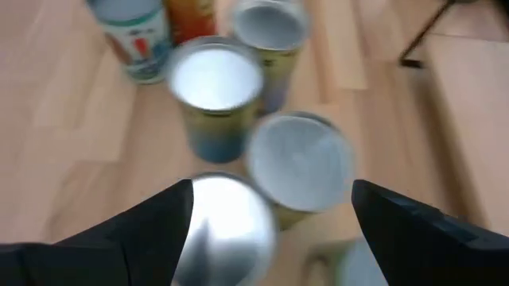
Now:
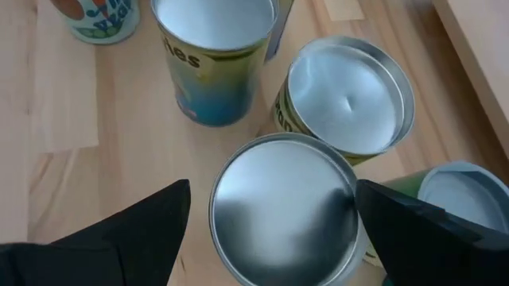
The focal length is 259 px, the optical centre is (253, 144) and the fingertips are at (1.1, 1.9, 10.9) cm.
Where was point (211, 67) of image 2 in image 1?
[205, 120]
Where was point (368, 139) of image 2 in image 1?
[312, 196]
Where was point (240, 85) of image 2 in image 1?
[230, 135]
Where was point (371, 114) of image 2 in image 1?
[319, 177]
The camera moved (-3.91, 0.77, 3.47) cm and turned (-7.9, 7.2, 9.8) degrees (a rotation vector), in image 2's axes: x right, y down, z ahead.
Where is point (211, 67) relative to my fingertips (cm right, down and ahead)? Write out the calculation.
Same point in image 1: (205, 120)
Lens distortion: small
Corrected for the turn = (205, 120) rotated by (7.9, -7.2, -9.8) degrees = (162, 94)
Shift in x = 162 - 211 = -49 px
Pixels from centre = 162 - 253 = -91 px
Depth = (focal length · move right - pixels from centre · move ahead) / shift = (259 · (-3.91) - (-91) · 3.47) / (-49) = (-1012.69 - (-315.77)) / (-49) = -696.92 / (-49) = 14.2 cm
Right of the camera = (x - centre x) · depth / focal length = (211 - 253) · 14.2 / 259 = -2.3 cm
Down from the camera = (y - centre y) · depth / focal length = (67 - 144) · 14.2 / 259 = -4.2 cm
From the fingertips = (right, down, depth) - fingertips = (-2.3, -4.2, 14.2) - (1.1, 1.9, 10.9) = (-3.4, -6.1, 3.3) cm
Would the fingertips close on that exact spot? no
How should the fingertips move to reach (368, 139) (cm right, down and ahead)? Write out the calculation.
Same point in image 1: (312, 196)
Lens distortion: small
Corrected for the turn = (312, 196) rotated by (7.9, -7.2, -9.8) degrees = (283, 151)
Shift in x = 283 - 368 = -85 px
Pixels from centre = 283 - 253 = 30 px
Depth = (focal length · move right - pixels from centre · move ahead) / shift = (259 · (-3.91) - 30 · 3.47) / (-85) = (-1012.69 - 104.1) / (-85) = -1116.79 / (-85) = 13.1 cm
Right of the camera = (x - centre x) · depth / focal length = (368 - 253) · 13.1 / 259 = 5.8 cm
Down from the camera = (y - centre y) · depth / focal length = (139 - 144) · 13.1 / 259 = -0.3 cm
From the fingertips = (right, down, depth) - fingertips = (5.8, -0.3, 13.1) - (1.1, 1.9, 10.9) = (4.7, -2.2, 2.2) cm
Would the fingertips close on that exact spot? no
